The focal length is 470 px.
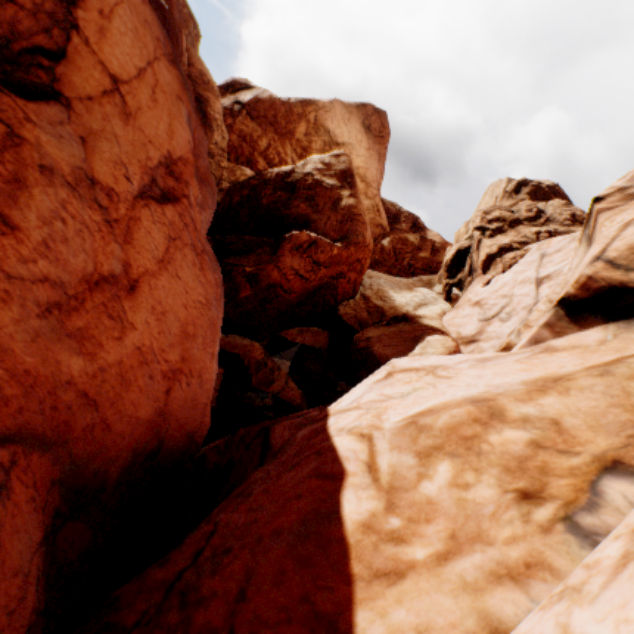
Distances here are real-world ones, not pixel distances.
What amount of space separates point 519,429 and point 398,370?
3325mm

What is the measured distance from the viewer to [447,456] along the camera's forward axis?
6.22 metres

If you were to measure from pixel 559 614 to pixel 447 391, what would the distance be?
13.3 feet

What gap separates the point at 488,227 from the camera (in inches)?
1273

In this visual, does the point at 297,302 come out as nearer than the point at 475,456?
No

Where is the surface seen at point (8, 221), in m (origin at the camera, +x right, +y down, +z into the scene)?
(-4.14, -1.32, 6.62)

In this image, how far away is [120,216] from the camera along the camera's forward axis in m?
8.99

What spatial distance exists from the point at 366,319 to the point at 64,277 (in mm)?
27023

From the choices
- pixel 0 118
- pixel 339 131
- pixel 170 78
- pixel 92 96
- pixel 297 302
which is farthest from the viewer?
pixel 339 131

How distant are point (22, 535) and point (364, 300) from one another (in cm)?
2943

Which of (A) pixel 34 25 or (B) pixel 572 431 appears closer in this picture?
(B) pixel 572 431

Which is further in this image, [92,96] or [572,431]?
[92,96]

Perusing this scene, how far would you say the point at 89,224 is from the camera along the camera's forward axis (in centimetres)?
808

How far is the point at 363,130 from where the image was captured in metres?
46.3

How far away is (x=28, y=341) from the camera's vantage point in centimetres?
665

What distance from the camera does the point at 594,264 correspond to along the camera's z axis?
8.06 metres

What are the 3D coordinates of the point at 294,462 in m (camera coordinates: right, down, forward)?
(-0.31, 2.17, 7.37)

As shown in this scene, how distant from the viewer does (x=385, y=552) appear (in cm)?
553

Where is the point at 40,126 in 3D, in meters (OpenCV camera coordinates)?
(-4.48, -3.15, 7.84)

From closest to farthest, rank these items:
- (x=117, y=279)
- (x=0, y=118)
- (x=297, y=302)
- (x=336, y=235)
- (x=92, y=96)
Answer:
(x=0, y=118), (x=117, y=279), (x=92, y=96), (x=336, y=235), (x=297, y=302)

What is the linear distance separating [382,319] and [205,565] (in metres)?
27.2

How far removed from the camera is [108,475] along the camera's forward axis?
863 cm

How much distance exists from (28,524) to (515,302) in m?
24.2
